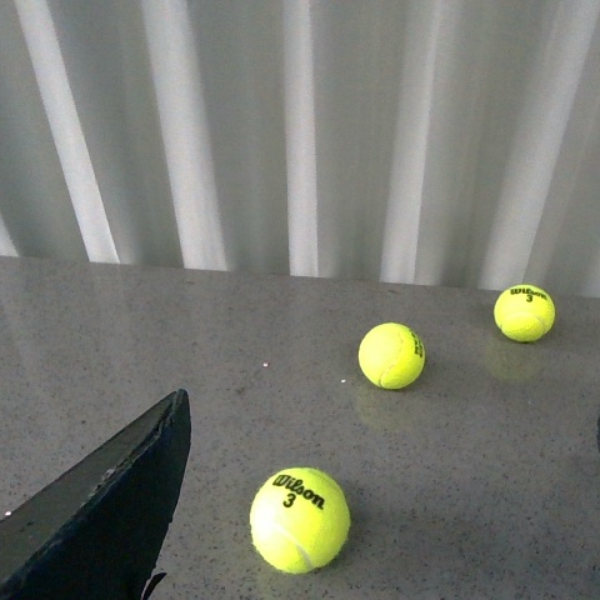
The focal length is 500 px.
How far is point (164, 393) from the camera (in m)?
0.499
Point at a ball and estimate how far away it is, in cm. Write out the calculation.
Pixel: (299, 509)
Endpoints: (250, 520), (350, 520)
Span in the image = 350 - 250 = 100 px
True span ≈ 6.7 cm
Depth = focal length * true span / span in the image = 500 * 6.7 / 100 = 33.5 cm
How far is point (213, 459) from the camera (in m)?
0.430
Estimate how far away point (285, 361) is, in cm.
55.3
